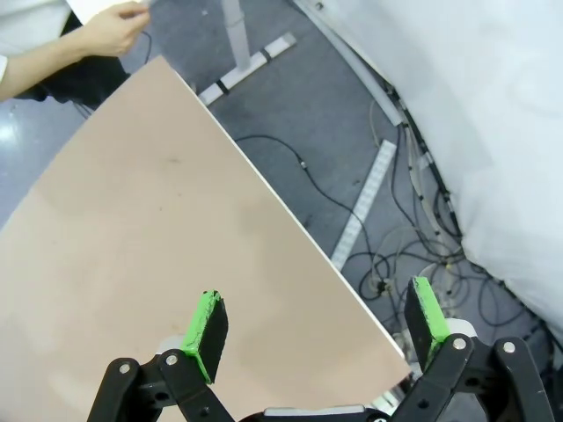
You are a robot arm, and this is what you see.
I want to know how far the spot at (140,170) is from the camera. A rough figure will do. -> 37 cm.
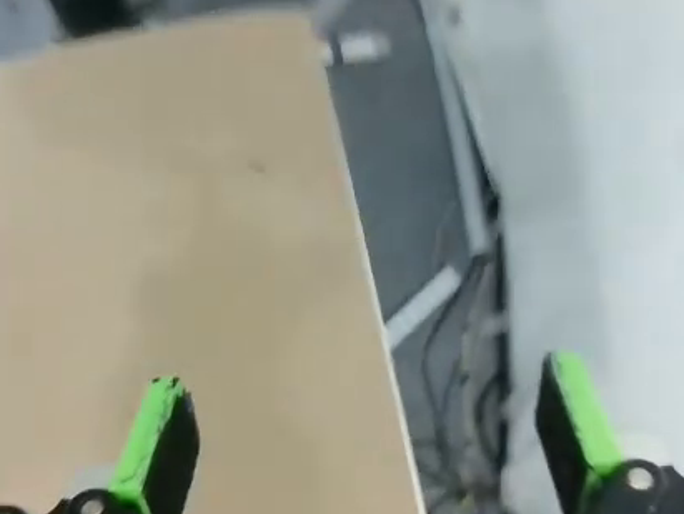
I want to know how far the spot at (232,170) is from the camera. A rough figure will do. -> 47 cm.
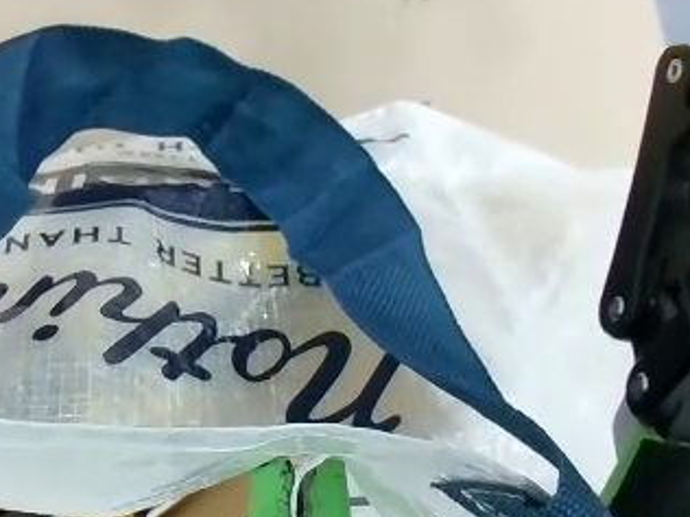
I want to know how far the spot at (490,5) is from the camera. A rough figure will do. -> 45 cm.
